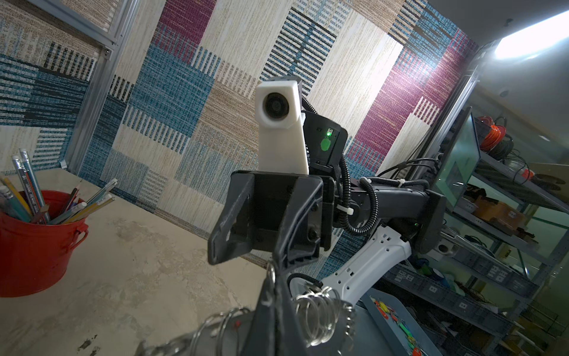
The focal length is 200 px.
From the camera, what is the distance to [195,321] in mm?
389

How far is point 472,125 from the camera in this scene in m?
0.589

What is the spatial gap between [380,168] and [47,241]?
81.6 cm

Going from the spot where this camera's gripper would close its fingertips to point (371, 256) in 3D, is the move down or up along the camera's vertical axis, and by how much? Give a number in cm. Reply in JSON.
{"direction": "down", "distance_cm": 10.8}

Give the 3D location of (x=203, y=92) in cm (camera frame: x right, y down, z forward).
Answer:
(-21.8, -23.2, 62.6)

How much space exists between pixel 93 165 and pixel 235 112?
49.5cm

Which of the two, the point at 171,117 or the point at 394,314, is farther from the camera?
the point at 394,314

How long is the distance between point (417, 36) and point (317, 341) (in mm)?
819

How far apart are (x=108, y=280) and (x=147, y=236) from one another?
155 millimetres

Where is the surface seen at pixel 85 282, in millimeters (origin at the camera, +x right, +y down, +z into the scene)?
(-329, 183, 349)

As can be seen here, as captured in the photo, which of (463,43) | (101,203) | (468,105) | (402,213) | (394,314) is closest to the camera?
(101,203)

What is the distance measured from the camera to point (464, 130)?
0.560 m

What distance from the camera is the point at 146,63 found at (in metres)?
0.609

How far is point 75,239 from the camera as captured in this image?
0.325 metres

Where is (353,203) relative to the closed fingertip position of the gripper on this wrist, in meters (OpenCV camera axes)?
(0.116, -0.009, 0.190)

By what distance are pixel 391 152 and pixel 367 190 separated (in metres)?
0.466

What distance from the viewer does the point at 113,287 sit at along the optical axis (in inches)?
14.39

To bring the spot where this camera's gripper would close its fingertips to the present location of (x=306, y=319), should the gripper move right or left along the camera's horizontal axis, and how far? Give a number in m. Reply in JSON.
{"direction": "right", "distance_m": 0.033}

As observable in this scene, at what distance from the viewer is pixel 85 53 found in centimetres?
54.2

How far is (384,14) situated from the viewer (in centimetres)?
61.1

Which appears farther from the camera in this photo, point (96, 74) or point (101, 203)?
point (96, 74)

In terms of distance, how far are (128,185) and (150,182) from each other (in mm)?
76

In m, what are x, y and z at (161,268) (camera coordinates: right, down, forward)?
(-0.255, 0.207, 0.457)

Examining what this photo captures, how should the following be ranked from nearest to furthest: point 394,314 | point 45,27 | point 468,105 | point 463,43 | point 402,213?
1. point 402,213
2. point 45,27
3. point 463,43
4. point 468,105
5. point 394,314

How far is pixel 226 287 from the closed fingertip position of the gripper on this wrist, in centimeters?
48.6

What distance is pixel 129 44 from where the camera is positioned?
599mm

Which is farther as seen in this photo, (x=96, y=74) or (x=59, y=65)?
(x=96, y=74)
